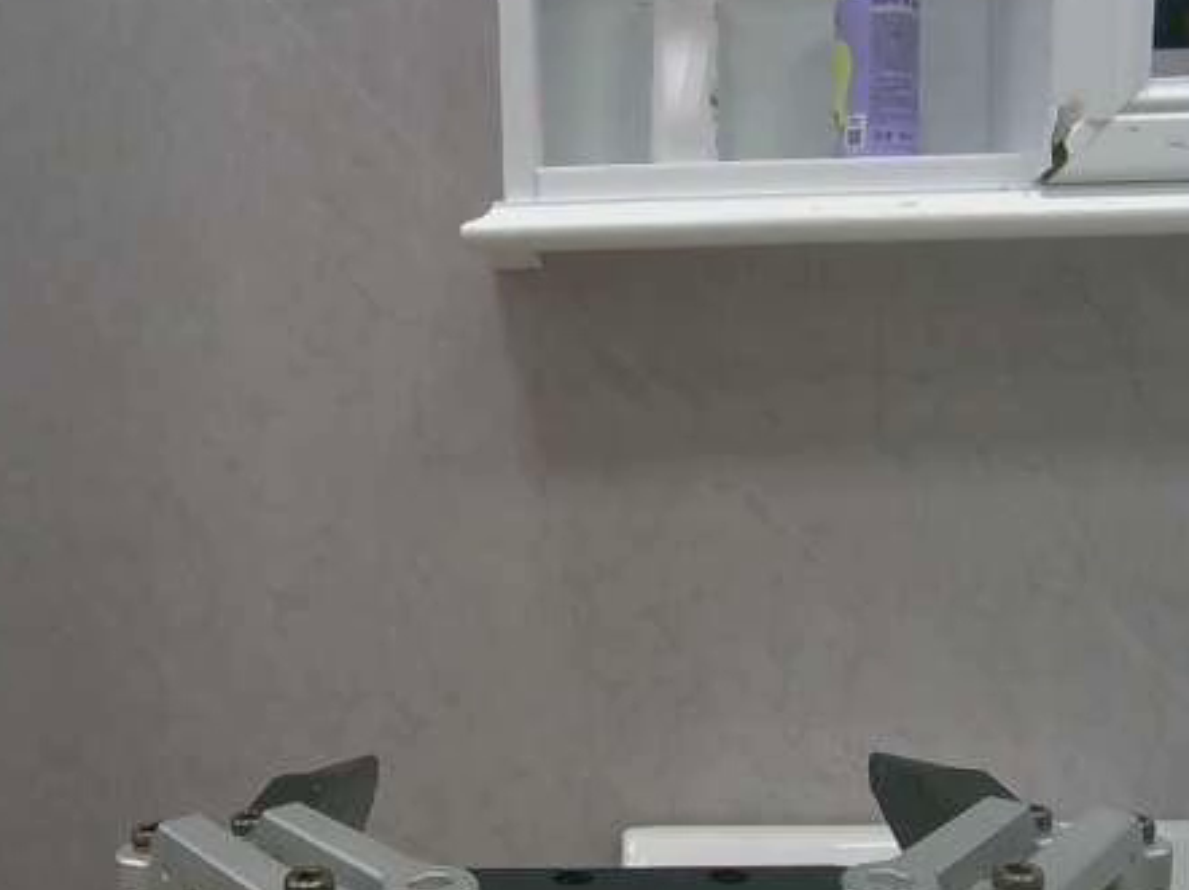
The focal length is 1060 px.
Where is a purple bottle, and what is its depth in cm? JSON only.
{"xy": [880, 9], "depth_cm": 55.5}
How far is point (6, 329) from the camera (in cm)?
68.1
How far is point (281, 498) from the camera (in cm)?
69.0
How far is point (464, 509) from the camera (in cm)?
68.4
